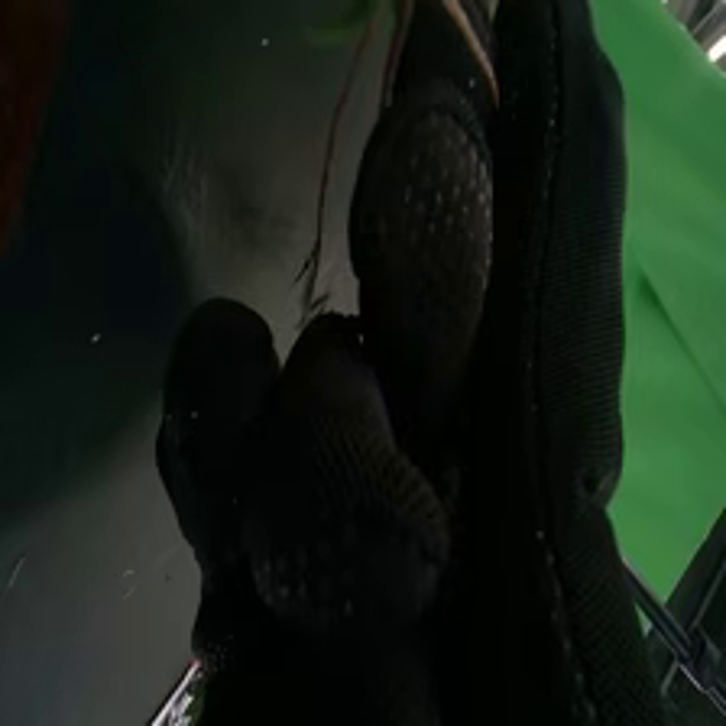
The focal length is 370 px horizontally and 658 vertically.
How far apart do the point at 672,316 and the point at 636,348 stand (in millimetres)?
105

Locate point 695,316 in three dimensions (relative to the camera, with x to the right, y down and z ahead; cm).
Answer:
(97.5, -7.4, 107.7)

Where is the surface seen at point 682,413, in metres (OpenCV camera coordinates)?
(0.956, 0.090, 1.099)

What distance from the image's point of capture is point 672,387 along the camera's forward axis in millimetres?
1103

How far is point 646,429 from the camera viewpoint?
43.52 inches

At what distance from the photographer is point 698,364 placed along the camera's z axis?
3.552 feet

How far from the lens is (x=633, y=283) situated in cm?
111.8

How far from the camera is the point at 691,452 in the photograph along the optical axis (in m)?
1.09

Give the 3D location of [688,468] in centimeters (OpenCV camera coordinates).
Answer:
(96.9, 18.3, 109.2)

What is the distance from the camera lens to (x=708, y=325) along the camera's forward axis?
1.07m

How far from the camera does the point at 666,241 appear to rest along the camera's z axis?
107.6 centimetres

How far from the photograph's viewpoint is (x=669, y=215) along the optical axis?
1058mm

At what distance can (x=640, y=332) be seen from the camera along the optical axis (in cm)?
111.4
